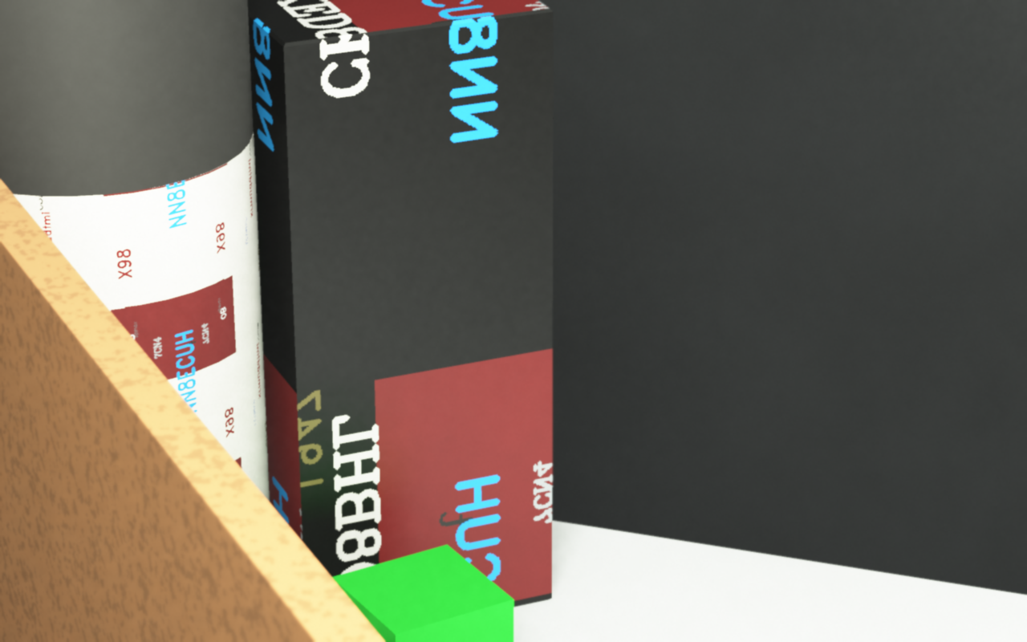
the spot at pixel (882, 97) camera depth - 42.5 inches
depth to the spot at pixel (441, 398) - 31.1 inches
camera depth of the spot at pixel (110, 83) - 27.4 inches
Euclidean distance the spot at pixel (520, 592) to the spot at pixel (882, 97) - 13.1 inches
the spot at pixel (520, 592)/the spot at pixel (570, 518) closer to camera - the spot at pixel (520, 592)
